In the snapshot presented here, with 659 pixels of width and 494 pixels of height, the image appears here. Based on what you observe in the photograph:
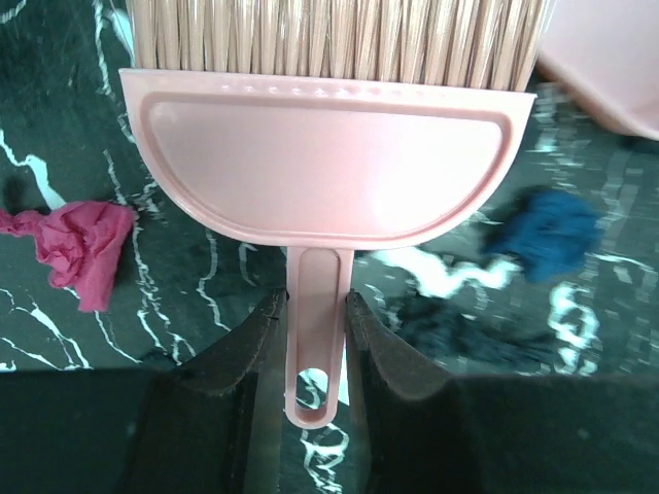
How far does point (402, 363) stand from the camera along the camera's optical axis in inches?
3.17

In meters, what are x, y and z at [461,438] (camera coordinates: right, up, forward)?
(0.013, -0.018, 0.038)

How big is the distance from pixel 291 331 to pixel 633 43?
20.1 centimetres

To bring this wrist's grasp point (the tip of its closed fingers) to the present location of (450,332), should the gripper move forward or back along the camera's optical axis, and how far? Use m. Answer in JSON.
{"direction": "forward", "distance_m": 0.049}

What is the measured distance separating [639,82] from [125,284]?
0.871 feet

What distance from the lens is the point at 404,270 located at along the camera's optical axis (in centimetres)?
20.9

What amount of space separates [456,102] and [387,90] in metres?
0.020

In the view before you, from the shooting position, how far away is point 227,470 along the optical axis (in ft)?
0.207

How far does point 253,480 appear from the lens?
7.8 cm

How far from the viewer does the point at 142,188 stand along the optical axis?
0.611ft

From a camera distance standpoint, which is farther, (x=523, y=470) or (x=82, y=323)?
(x=82, y=323)

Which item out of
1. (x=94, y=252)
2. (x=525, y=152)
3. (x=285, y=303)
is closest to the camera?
(x=285, y=303)

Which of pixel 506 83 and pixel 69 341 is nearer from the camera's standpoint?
pixel 506 83

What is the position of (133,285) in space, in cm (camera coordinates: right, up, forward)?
(-9.4, -1.8, 19.9)

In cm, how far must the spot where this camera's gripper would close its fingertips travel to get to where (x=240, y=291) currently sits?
6.8

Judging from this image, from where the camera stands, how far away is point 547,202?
19.3 cm

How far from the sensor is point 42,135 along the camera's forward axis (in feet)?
0.577

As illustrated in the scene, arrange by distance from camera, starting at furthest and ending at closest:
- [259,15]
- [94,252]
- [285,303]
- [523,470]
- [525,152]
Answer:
[525,152] > [94,252] > [285,303] > [259,15] > [523,470]

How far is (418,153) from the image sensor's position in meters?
0.119

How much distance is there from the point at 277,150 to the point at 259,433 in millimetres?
76

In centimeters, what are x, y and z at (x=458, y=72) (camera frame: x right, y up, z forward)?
(3.8, 5.0, 11.2)

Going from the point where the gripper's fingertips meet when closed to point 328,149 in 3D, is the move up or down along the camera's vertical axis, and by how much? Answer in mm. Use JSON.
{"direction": "up", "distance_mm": 47}

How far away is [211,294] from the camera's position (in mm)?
204

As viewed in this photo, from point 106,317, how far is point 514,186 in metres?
0.216

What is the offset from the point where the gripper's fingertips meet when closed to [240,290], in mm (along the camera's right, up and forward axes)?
(-40, -2, 56)

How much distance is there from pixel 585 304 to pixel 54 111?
0.935 feet

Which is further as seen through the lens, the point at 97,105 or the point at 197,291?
the point at 197,291
